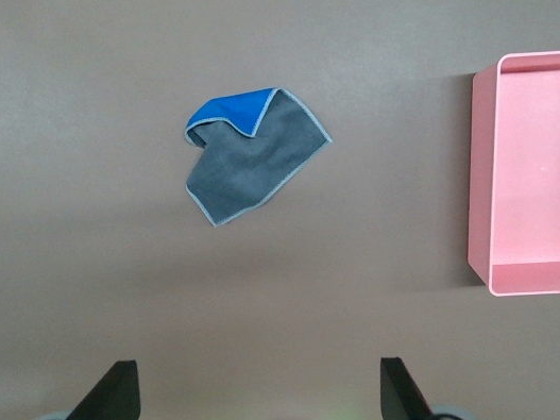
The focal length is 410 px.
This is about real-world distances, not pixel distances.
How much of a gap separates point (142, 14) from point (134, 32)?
29 mm

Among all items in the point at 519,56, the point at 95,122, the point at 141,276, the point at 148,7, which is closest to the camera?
the point at 519,56

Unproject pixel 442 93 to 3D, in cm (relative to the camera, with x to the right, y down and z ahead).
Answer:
(24.3, -17.5, 61.0)

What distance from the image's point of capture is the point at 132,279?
700 millimetres

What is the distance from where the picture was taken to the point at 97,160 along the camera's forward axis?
0.663 m

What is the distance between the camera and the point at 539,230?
0.637 meters

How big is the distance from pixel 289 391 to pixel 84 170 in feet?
1.686

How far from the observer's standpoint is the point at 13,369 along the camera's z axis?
2.463 ft

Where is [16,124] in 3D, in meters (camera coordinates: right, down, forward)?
(-0.419, -0.135, 0.659)

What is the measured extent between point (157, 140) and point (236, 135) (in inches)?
5.31

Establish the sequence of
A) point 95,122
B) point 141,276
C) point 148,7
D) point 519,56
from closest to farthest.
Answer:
point 519,56 < point 148,7 < point 95,122 < point 141,276

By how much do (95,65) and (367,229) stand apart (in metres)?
0.493

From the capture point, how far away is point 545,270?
61.8cm

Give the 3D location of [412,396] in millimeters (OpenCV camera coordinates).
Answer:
(39, 54, 118)

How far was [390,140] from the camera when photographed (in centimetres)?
62.9

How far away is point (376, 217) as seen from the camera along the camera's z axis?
2.146 feet

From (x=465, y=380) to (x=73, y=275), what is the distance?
2.302ft

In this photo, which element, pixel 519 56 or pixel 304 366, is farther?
pixel 304 366

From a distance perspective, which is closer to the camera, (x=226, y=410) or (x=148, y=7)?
(x=148, y=7)

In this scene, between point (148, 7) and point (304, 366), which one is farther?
point (304, 366)

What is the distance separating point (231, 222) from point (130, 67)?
0.930 ft

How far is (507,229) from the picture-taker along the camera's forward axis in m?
0.641

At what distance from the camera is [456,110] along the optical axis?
24.13 inches
